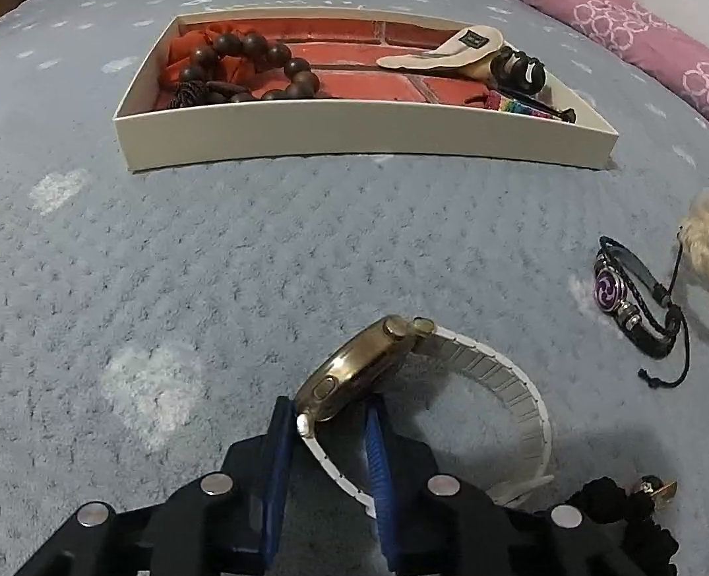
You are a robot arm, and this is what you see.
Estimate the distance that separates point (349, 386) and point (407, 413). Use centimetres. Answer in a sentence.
Point (349, 386) and point (407, 413) sit about 3.8 centimetres from each other.
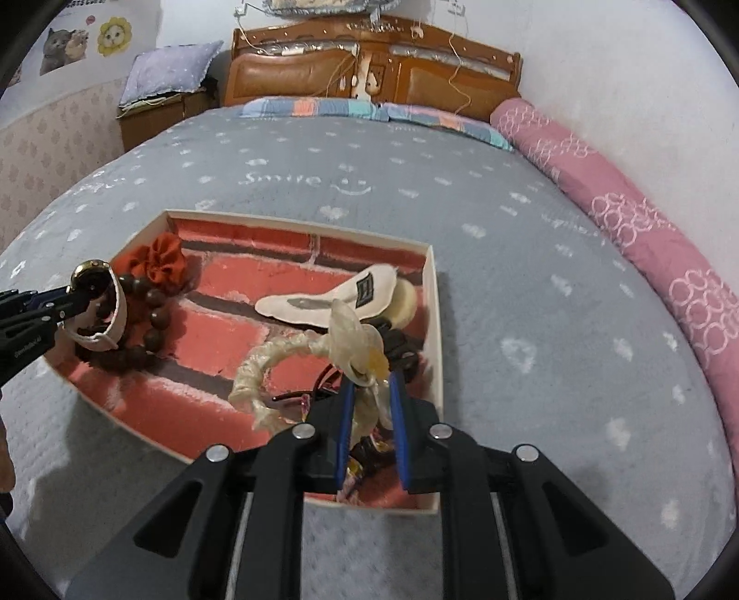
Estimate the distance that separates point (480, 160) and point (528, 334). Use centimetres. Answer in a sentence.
Point (480, 160) and point (528, 334) sit about 72.9 centimetres from each other.
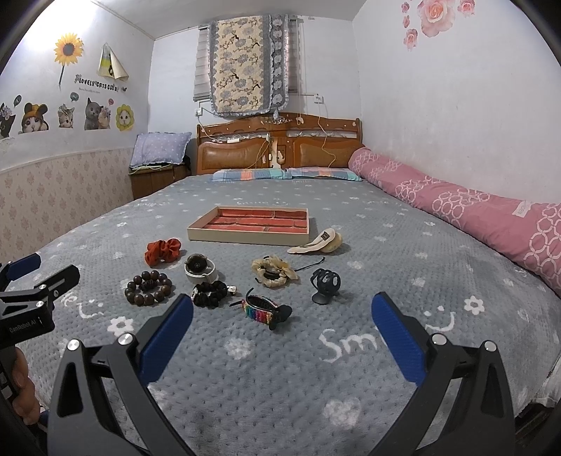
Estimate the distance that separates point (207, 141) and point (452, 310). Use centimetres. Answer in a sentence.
Point (207, 141) and point (452, 310) sit about 241.8 centimetres from each other.
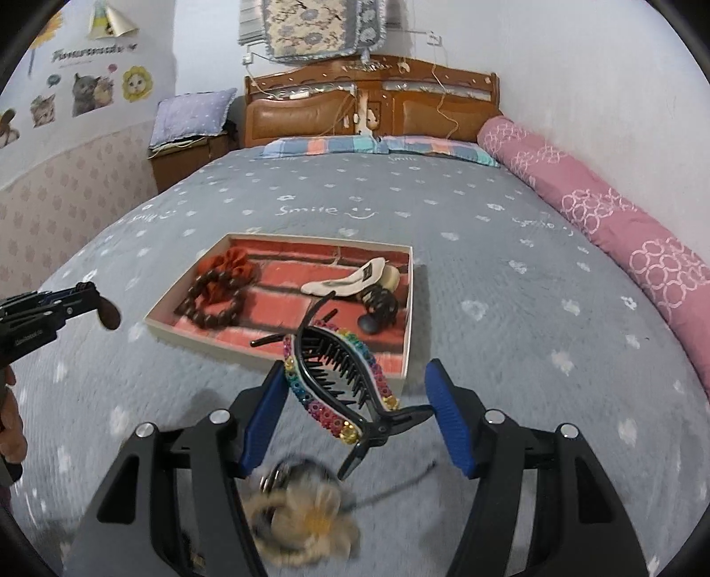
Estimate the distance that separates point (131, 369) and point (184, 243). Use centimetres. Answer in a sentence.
Point (131, 369) and point (184, 243) sit about 34.1 centimetres from each other.
